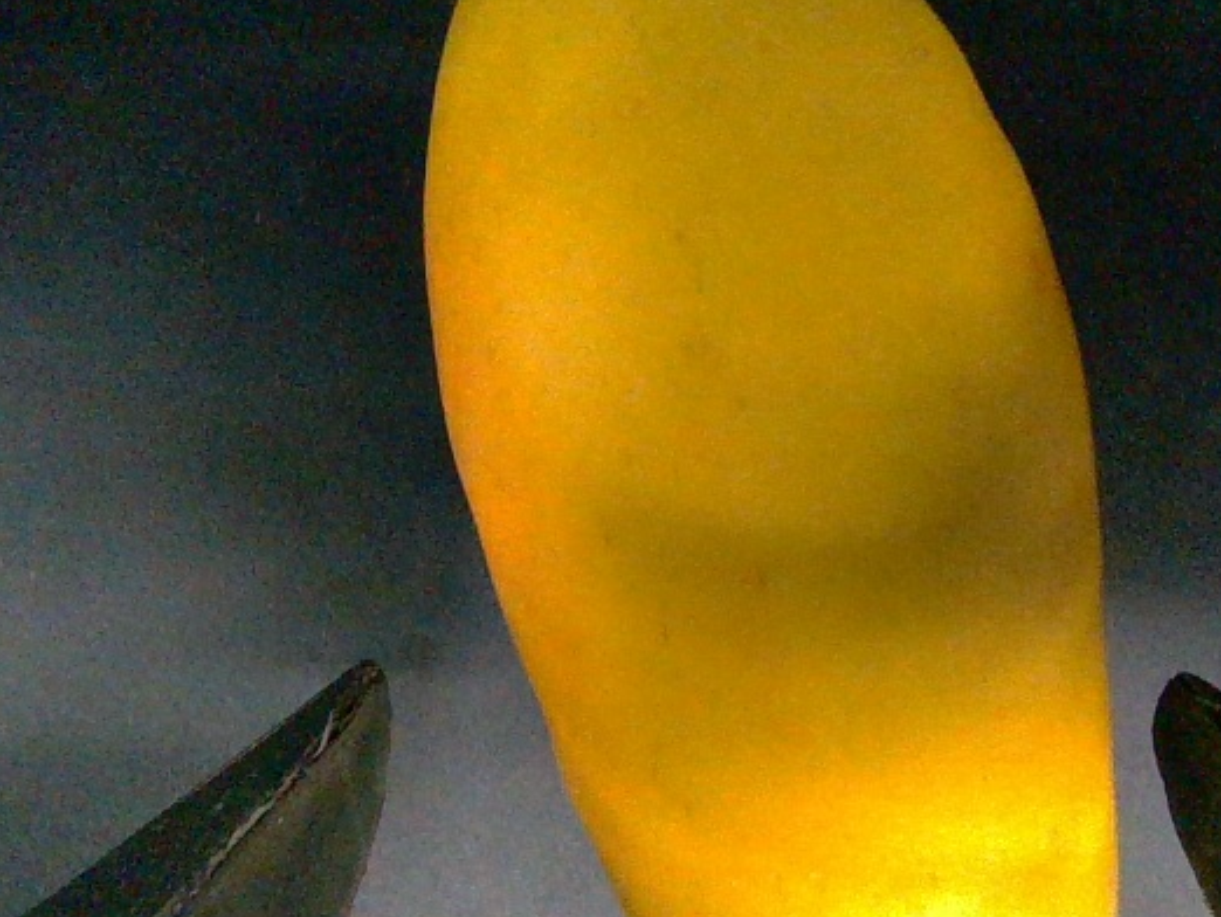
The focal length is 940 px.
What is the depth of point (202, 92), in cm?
11.5
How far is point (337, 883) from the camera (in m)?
0.087
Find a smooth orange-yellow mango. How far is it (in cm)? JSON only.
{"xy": [766, 506], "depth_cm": 6.7}
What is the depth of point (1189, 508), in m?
0.133
